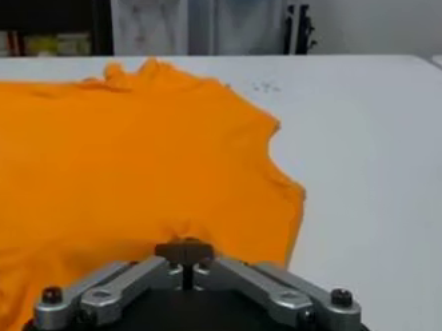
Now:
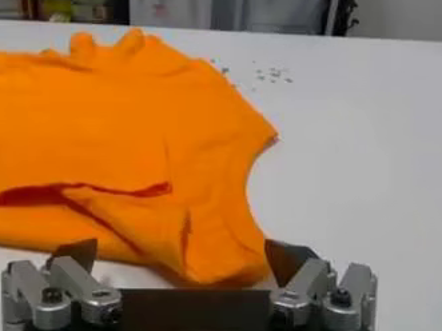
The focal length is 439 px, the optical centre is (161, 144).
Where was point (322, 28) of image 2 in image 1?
[286, 50]
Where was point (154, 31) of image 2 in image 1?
[164, 59]
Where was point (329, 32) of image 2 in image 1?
[292, 53]
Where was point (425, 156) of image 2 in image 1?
[379, 132]
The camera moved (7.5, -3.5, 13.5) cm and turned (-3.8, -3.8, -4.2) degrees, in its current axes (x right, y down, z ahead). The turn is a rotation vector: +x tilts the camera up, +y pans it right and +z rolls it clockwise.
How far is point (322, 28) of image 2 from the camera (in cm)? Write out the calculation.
Same point in image 1: (286, 50)
Lens distortion: small
Corrected for the turn = (286, 50) rotated by (3.8, 3.8, 4.2) degrees = (328, 28)
Disparity in x = 328 − 322 = 6 px, too small to triangulate
Depth by eye ≈ 184.0 cm
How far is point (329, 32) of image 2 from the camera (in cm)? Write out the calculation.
Same point in image 1: (292, 53)
Lens distortion: small
Corrected for the turn = (292, 53) rotated by (3.8, 3.8, 4.2) degrees = (334, 31)
Disparity in x = 334 − 329 = 5 px, too small to triangulate
Depth by eye ≈ 157.1 cm
